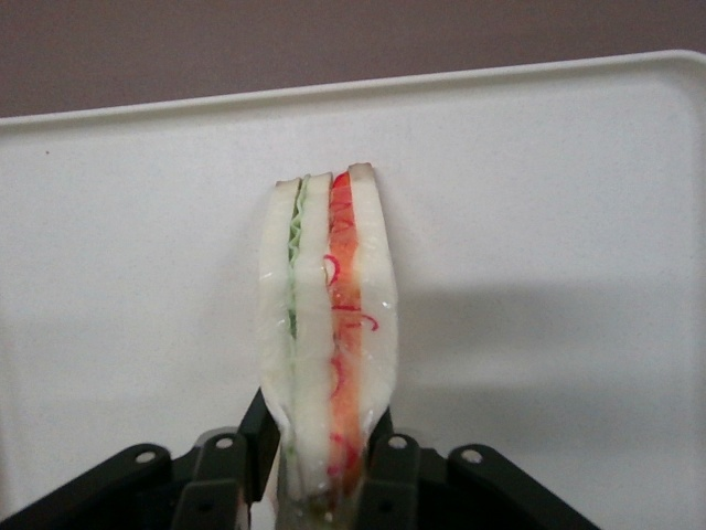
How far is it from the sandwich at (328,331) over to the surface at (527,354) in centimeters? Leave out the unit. 12.3
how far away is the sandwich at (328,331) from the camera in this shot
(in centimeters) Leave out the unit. 13.3
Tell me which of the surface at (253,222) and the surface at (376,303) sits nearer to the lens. surface at (376,303)
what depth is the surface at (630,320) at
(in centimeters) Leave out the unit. 20.6
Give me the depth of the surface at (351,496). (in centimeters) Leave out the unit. 12.3
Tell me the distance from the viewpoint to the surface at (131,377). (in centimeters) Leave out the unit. 21.9
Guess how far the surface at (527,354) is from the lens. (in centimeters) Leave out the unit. 21.0
